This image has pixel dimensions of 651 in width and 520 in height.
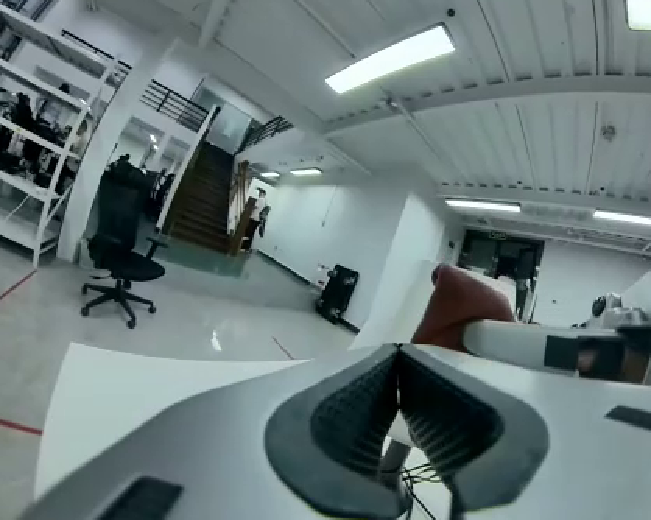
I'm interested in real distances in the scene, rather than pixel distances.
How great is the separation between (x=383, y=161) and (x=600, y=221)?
144.77 inches

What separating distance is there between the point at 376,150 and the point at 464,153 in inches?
54.98

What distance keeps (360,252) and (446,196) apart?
5.583ft

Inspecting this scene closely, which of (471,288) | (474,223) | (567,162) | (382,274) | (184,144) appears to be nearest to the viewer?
(471,288)

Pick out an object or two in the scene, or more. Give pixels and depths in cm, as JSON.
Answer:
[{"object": "cloth", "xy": [463, 301], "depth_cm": 14.8}]

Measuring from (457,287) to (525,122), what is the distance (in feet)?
8.321

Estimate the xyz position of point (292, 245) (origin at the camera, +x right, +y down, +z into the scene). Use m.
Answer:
(-0.738, -0.319, 5.282)

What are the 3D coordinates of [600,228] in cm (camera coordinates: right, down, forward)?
(395.2, -36.5, 192.1)

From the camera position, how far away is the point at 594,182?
1502 mm

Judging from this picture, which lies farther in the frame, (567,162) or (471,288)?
(567,162)

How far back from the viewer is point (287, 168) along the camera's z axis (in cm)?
502.0

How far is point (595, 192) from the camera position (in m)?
1.607

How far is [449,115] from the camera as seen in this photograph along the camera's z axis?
6.367 ft

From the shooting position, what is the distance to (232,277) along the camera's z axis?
3.773 metres

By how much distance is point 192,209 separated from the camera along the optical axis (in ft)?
15.058

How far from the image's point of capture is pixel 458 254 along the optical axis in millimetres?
4083

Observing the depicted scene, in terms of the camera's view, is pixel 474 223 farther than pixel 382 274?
Yes

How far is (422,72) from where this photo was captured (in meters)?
1.564
